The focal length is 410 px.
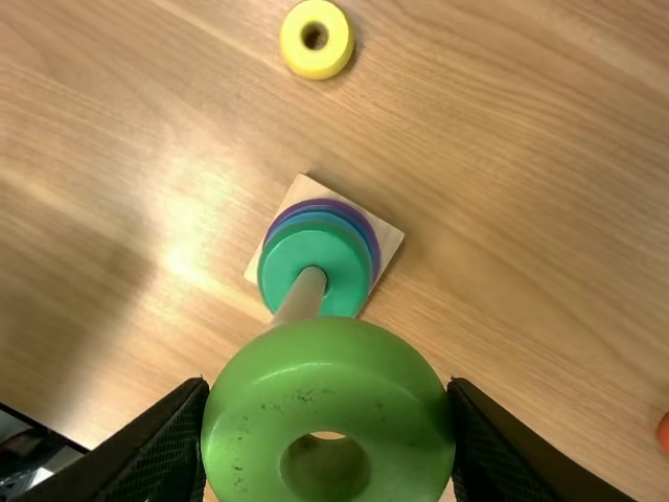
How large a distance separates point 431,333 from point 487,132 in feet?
0.49

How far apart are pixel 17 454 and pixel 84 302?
152mm

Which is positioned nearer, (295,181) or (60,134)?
(295,181)

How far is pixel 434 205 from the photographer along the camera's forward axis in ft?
0.95

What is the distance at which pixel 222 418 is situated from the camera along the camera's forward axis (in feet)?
0.26

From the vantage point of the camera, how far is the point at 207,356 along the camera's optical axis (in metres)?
0.32

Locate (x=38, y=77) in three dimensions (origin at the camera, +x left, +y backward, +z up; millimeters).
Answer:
(210, -290, 127)

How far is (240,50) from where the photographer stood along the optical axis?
0.28m

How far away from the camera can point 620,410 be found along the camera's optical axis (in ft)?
1.01

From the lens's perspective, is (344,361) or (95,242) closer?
(344,361)

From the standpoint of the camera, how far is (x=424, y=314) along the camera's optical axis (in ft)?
1.00

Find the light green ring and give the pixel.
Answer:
[328,367]

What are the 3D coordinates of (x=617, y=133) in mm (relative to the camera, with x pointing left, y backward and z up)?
(-199, -275, 82)

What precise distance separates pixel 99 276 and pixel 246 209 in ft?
0.42

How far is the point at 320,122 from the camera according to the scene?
11.23 inches

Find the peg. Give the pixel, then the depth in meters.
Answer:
[301, 295], 0.158 meters

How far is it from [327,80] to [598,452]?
0.35 m

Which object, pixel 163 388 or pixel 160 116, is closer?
pixel 160 116

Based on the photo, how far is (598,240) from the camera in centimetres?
28.8
